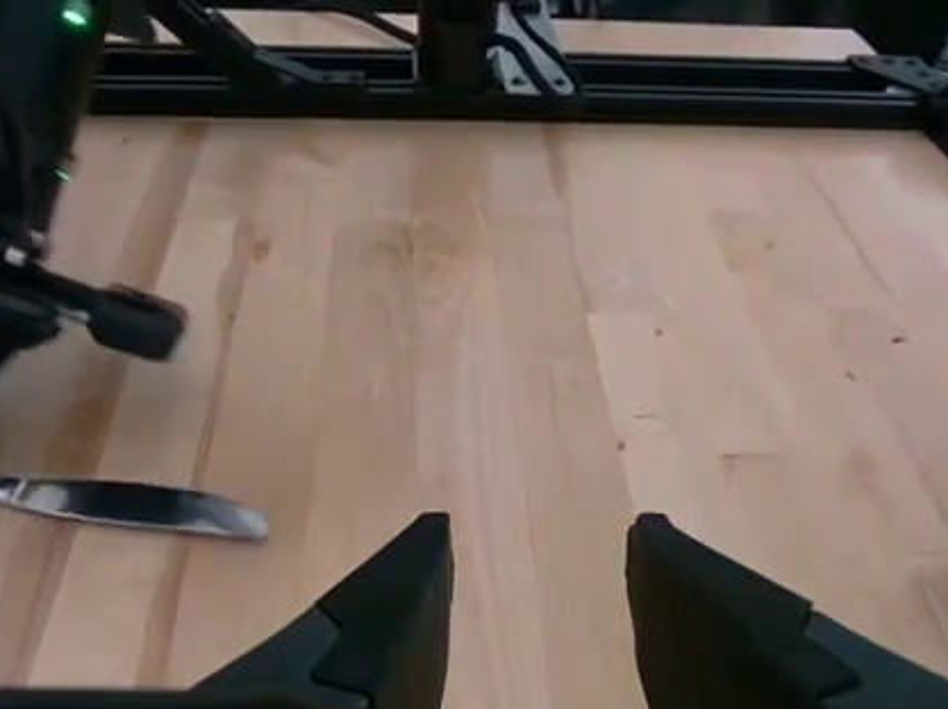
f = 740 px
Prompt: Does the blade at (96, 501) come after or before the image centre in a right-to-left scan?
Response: After

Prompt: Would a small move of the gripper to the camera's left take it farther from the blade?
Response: No

